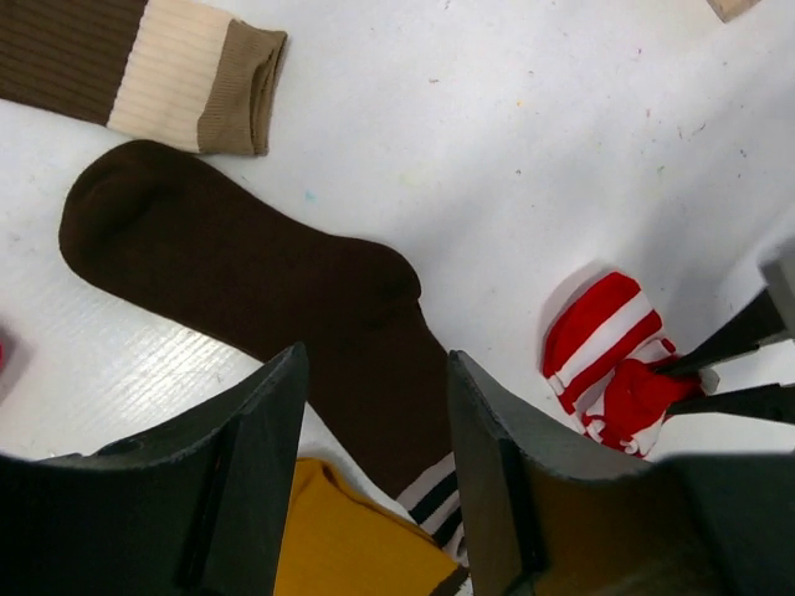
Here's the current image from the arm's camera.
Which horizontal side of the fabric @ [605, 344] does the robot's hand occupy in the photo? -> left
Could you check if the fabric @ [605, 344] is to the left or right of the sock @ [175, 73] in this image? -> right
Using the sock @ [175, 73] as the anchor, which vertical direction in the image is the fabric @ [605, 344]? Answer up or down. -> down
